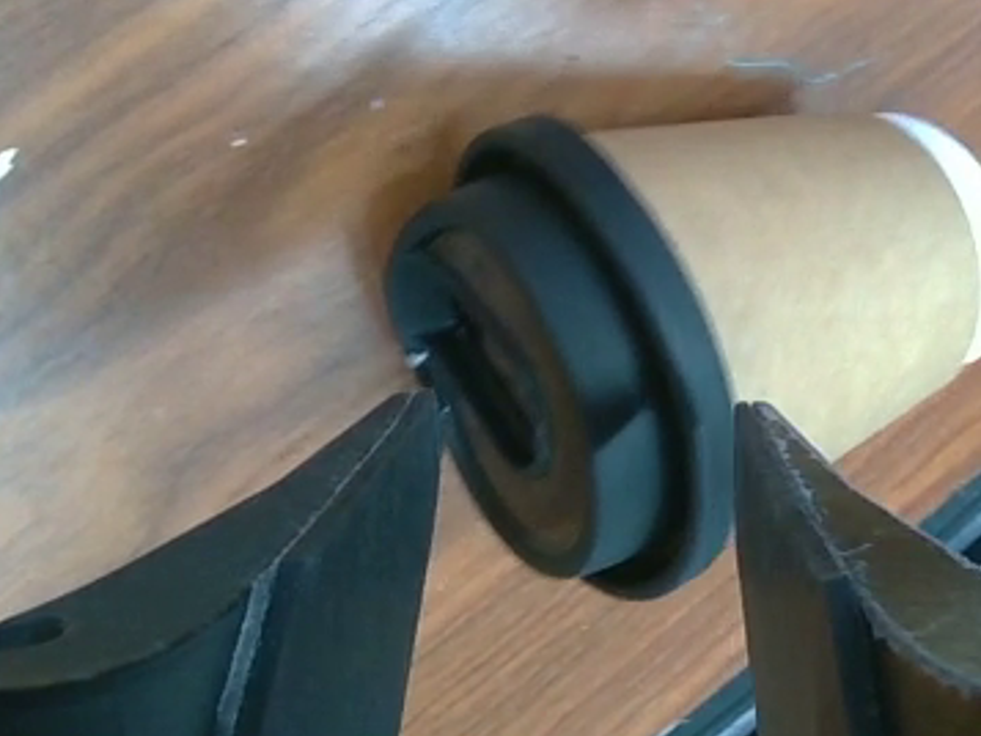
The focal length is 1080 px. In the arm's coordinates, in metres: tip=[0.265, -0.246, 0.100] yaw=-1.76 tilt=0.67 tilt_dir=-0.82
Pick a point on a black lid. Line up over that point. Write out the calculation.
Black lid: pixel (548, 311)
Going straight down, the gripper lands at: (531, 358)
Offset right in the image ≈ 0.003 m
Offset up in the image ≈ 0.008 m
Image right, in the arm's axes = (cos(yaw), sin(yaw)) = (cos(-1.76), sin(-1.76)) = (-0.188, -0.982)
Image up, in the arm's axes = (-sin(yaw), cos(yaw)) = (0.982, -0.188)
Move = offset right × image right + offset up × image up = 0.003 × (-0.188, -0.982) + 0.008 × (0.982, -0.188) = (0.007, -0.004) m
Goal = tip + move = (0.265, -0.246) + (0.007, -0.004) = (0.272, -0.250) m
Length of the move = √(0.007² + (-0.004)²) = 0.008 m
Lined up before the move (within 0.02 m)? 0.008 < 0.02, so yes
